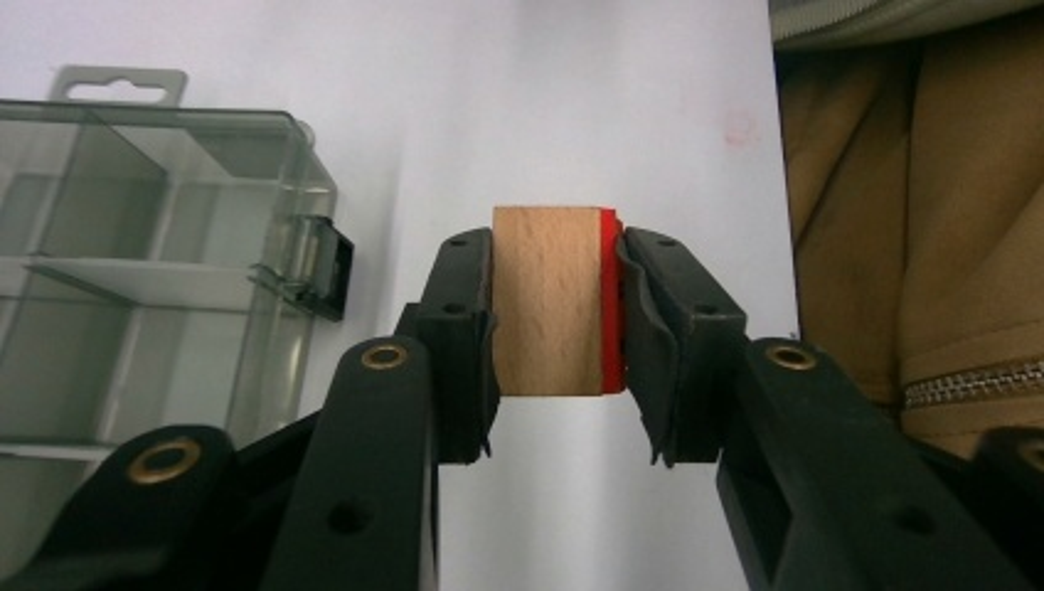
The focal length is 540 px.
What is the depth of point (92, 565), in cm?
4.7
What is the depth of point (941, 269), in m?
0.165
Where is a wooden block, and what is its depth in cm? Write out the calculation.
Location: (550, 301)
Edges: (558, 208), (558, 395)
Apparent size = 395 − 208 = 187 px
Real size ≈ 3.1 cm
Distance = focal length × real size ÷ apparent size = 540 × 3.1 ÷ 187 = 9.0 cm
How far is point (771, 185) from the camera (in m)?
0.190
